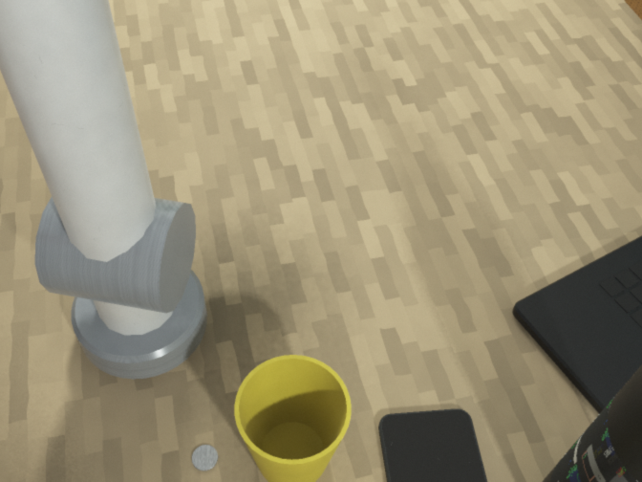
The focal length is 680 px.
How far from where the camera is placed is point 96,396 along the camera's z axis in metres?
0.553

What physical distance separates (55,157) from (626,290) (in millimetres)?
497

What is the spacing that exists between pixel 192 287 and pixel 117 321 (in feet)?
0.236

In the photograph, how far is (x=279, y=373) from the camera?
495mm

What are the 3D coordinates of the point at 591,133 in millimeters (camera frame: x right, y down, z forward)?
(304, -121, 772)

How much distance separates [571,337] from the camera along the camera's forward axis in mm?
592

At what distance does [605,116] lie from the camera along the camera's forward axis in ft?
2.595

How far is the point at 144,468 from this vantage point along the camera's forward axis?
1.703ft

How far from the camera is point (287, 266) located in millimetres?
641

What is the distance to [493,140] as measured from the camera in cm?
75.9

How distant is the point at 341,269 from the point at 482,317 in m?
0.135

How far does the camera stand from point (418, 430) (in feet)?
1.765

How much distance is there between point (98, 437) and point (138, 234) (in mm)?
178

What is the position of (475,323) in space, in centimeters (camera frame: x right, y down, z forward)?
(13.7, 7.4, 61.1)

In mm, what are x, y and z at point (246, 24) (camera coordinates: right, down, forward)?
(-95, -277, 875)

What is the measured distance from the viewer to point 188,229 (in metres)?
0.521

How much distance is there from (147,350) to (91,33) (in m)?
0.276

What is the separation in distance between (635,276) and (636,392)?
0.982 ft
